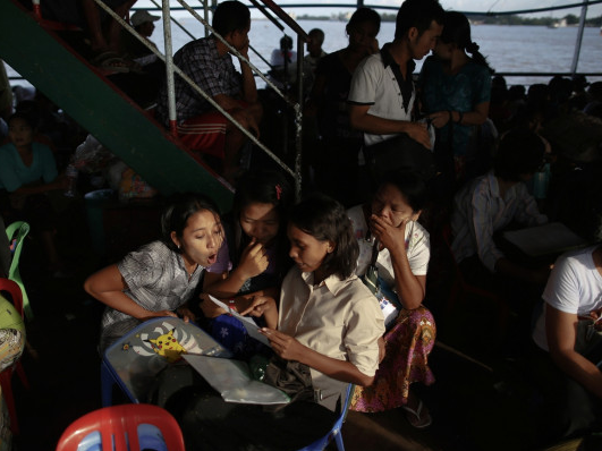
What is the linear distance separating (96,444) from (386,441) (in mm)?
1594

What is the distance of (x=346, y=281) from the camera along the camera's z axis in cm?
231

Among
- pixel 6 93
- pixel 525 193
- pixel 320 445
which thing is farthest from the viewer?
pixel 6 93

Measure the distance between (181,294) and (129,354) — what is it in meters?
0.54

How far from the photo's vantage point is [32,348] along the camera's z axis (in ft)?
11.2

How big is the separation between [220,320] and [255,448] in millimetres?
731

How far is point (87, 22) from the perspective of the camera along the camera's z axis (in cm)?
375

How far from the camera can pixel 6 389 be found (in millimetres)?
2517

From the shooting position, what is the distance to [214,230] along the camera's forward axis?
252 cm

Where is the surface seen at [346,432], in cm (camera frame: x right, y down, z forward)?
(25, 114, 283)

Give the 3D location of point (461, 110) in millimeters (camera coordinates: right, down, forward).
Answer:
(1178, -847, 3781)

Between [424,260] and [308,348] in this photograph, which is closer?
[308,348]

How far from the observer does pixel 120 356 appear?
2.23 meters

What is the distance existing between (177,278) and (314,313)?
789mm

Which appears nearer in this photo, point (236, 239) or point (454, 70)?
point (236, 239)

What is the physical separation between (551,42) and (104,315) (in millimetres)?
48765

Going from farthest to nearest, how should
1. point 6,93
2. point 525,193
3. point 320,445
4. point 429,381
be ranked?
point 6,93 → point 525,193 → point 429,381 → point 320,445

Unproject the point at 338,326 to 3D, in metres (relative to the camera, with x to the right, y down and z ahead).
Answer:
(0.16, 0.45, 2.26)

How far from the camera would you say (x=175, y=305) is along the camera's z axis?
8.95 ft

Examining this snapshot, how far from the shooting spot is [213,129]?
3699 mm

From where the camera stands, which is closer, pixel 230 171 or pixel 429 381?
pixel 429 381

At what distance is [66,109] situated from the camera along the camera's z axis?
3.17 metres

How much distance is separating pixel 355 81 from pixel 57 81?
1.91m
